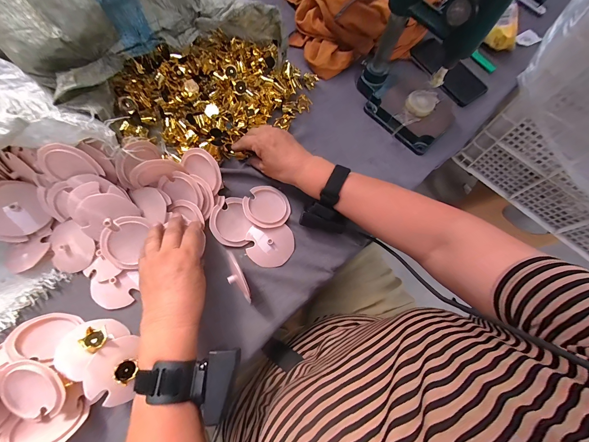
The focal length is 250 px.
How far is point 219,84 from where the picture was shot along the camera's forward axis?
0.451 metres

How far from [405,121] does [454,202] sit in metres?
0.829

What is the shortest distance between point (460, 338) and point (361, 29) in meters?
0.509

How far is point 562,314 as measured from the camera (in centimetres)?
20.5

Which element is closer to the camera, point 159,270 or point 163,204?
point 159,270

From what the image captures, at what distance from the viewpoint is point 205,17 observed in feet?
1.204

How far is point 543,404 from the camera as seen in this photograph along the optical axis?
0.177 meters

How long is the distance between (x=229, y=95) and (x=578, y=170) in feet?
2.338

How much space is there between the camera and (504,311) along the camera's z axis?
0.238 metres

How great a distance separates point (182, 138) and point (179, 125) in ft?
0.062

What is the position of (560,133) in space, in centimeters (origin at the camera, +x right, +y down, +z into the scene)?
(51.2, -16.9, 48.9)

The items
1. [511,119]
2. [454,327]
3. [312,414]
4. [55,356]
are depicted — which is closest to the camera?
[312,414]

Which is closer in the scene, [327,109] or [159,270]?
[159,270]

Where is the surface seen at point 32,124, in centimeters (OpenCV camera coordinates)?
(-31.7, -11.6, 30.6)

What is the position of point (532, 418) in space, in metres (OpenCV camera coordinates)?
(0.163, 0.135, 0.173)

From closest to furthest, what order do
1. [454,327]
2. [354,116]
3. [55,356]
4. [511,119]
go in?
[454,327] < [55,356] < [354,116] < [511,119]

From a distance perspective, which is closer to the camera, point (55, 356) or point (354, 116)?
point (55, 356)

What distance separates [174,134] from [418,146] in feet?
1.404

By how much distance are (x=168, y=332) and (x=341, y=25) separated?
55.2 cm

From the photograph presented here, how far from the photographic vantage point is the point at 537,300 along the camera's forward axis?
22.6 cm

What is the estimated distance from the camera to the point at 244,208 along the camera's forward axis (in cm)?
39.6

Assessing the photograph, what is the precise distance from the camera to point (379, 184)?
34.5 cm

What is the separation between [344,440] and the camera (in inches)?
8.16
